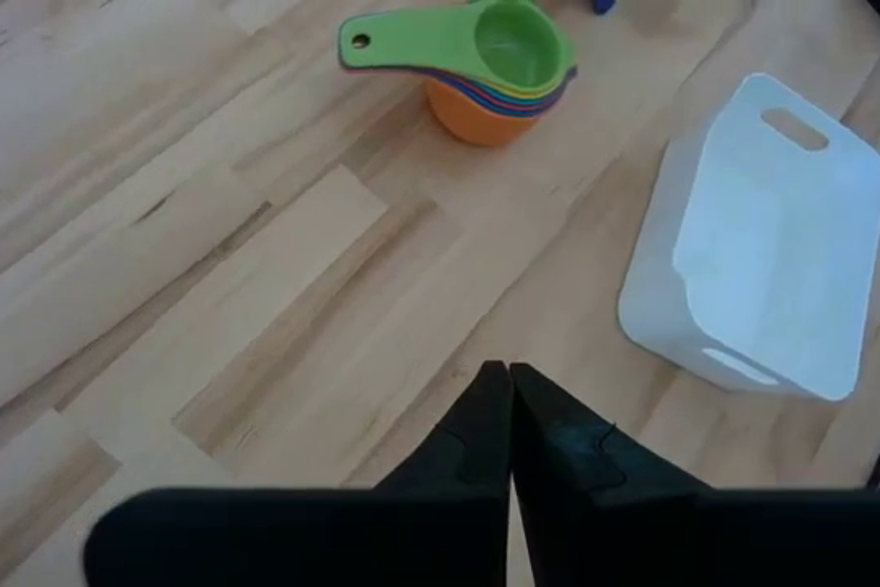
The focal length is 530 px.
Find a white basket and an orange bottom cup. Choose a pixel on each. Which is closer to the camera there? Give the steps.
White basket: at (743, 302), depth ≈ 41.7 cm
Orange bottom cup: at (479, 127), depth ≈ 33.6 cm
Comparison: 33.6 < 41.7
Closer: orange bottom cup
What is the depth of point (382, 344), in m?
0.322
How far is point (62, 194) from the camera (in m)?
0.281
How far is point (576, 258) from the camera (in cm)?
37.7
